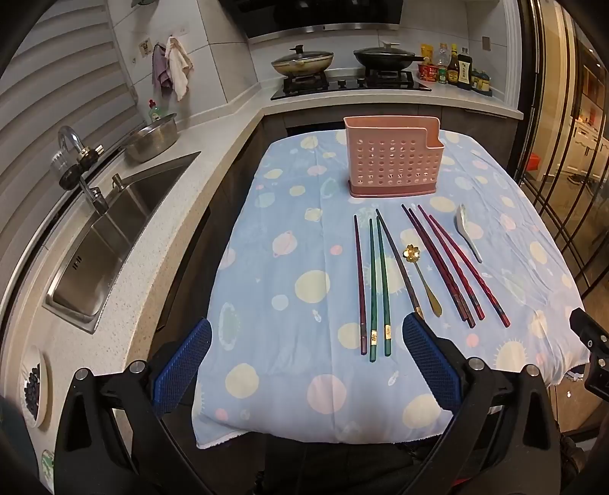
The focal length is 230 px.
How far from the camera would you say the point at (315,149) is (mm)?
600 millimeters.
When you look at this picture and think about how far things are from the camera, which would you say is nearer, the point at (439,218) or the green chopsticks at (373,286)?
The green chopsticks at (373,286) is in front.
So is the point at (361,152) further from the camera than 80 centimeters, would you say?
Nope.
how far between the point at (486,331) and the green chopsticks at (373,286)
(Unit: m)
It comes to 0.181 meters.
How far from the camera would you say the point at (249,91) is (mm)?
It's 1029 millimeters away.
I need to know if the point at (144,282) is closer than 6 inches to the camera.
Nope.
